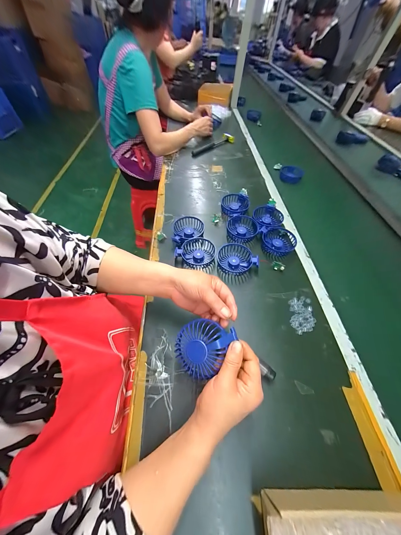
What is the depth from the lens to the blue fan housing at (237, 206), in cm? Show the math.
Opposite edges: (220, 204), (249, 204)
Real span parallel to the image plane: about 9.4 cm
Span in pixels = 249 - 220 = 29 px
Focal length: about 180 px
Depth = focal length * real span / span in pixels = 180 * 9.4 / 29 = 58.3 cm
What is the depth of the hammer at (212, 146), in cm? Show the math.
Opposite edges: (191, 153), (233, 136)
Real span parallel to the image plane: about 21.3 cm
Span in pixels = sqrt((233 - 191)^2 + (153 - 136)^2) = 45 px
Depth = focal length * real span / span in pixels = 180 * 21.3 / 45 = 85.2 cm
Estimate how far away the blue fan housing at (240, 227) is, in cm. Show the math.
Opposite edges: (226, 229), (258, 229)
Real span parallel to the image plane: about 9.5 cm
Span in pixels = 258 - 226 = 32 px
Depth = focal length * real span / span in pixels = 180 * 9.5 / 32 = 53.4 cm
